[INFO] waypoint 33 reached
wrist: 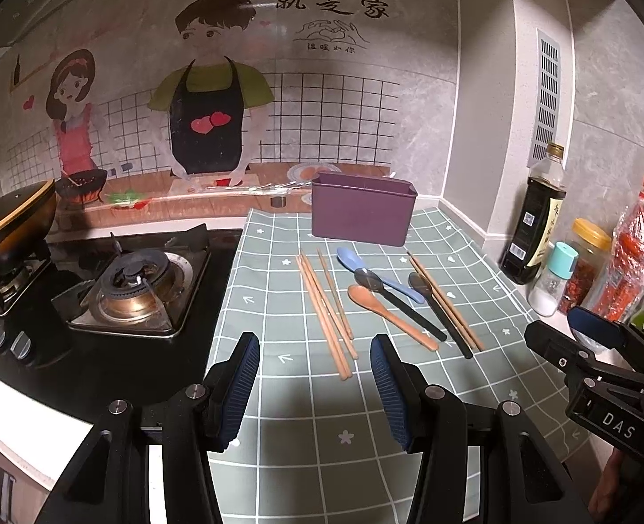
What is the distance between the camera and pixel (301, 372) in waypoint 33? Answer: 26.0 centimetres
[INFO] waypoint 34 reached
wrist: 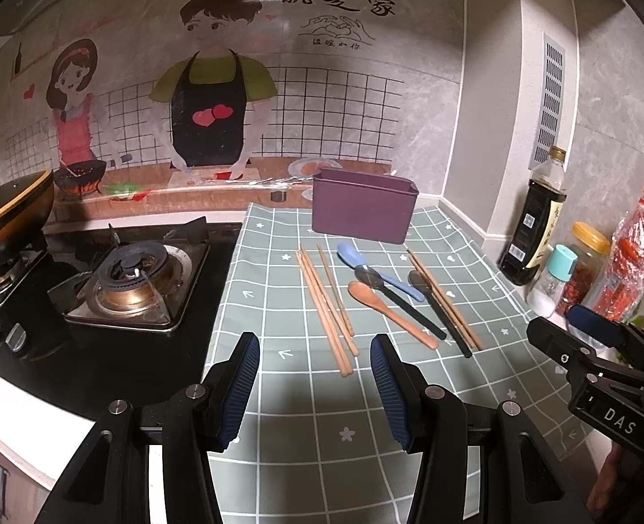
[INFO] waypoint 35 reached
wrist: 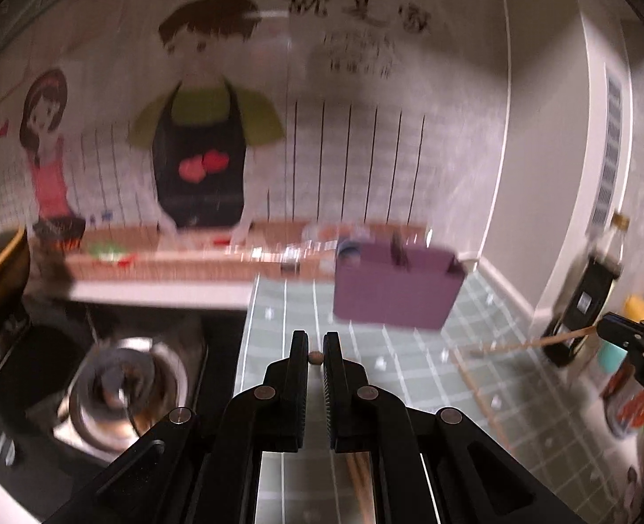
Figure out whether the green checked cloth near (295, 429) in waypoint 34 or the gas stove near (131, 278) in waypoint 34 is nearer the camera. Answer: The green checked cloth
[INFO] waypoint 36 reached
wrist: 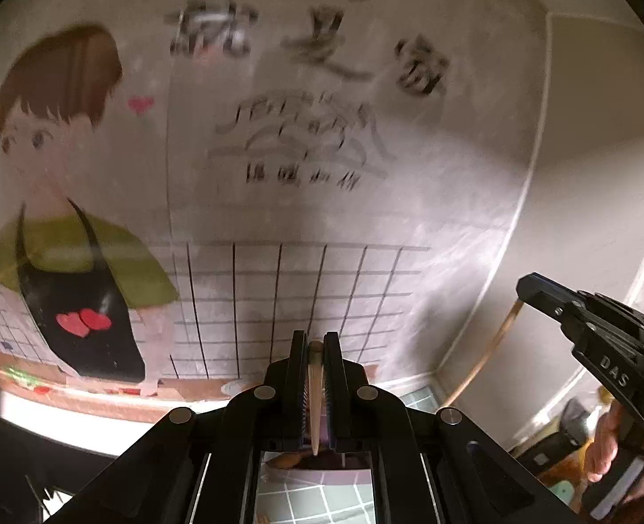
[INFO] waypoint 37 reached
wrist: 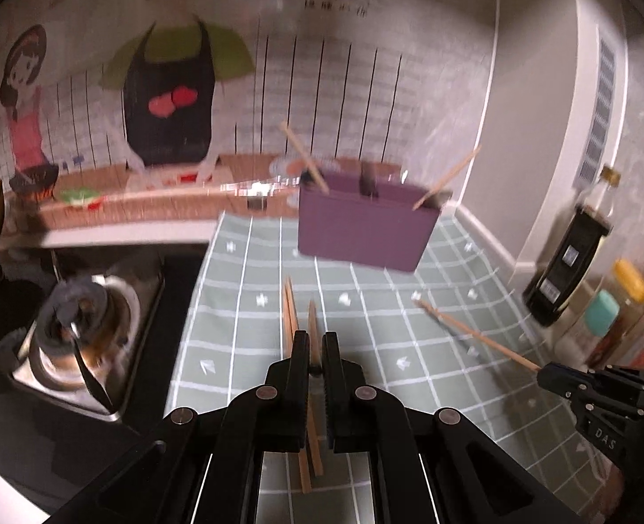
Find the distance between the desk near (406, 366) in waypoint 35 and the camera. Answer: 33.1 centimetres
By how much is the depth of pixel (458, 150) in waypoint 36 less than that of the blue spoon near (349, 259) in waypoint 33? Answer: 19.7 centimetres
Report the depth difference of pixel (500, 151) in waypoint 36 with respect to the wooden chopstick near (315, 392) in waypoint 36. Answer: 11.7 centimetres
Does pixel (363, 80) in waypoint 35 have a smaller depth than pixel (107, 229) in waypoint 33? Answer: Yep
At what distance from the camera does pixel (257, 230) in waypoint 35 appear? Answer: 44.7 centimetres
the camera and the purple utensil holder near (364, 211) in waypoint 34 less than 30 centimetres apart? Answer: Nope
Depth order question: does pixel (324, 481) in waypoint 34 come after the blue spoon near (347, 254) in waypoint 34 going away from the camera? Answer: Nope
